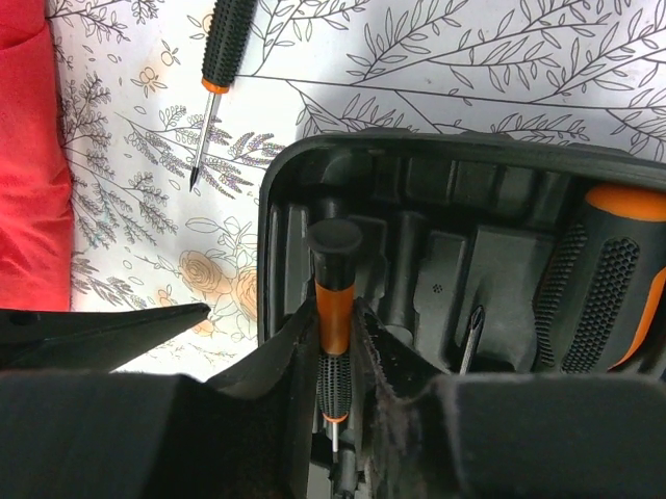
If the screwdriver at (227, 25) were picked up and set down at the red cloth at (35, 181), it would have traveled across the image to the left.
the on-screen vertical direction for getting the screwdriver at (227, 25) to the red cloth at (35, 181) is down
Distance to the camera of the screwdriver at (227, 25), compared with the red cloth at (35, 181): closer.
